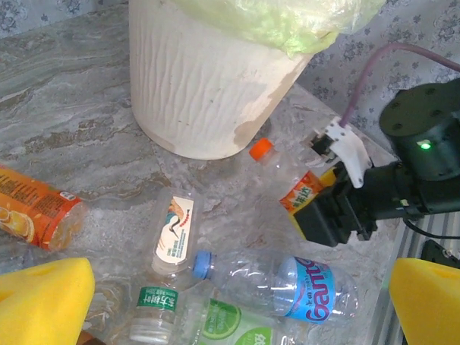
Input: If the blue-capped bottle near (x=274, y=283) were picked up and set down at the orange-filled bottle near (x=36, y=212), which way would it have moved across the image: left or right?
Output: Left
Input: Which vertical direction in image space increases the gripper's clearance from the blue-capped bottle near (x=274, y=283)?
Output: Up
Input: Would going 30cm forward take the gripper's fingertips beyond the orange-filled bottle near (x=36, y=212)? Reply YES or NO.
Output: YES
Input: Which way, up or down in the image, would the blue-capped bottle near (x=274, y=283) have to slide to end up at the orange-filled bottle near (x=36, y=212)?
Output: Up
